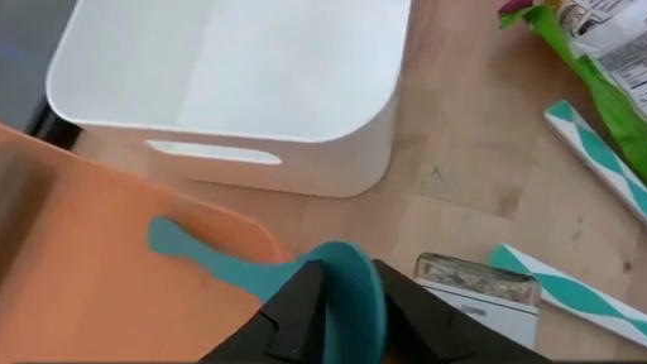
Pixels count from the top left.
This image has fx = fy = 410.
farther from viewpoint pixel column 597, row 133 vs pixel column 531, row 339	Pixel column 597, row 133.
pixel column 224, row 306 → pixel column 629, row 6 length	21.0cm.
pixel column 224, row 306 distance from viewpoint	19.6cm.
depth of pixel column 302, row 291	8.3cm.
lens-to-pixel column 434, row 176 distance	19.8cm.
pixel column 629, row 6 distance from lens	16.1cm.
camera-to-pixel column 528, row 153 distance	19.2cm.
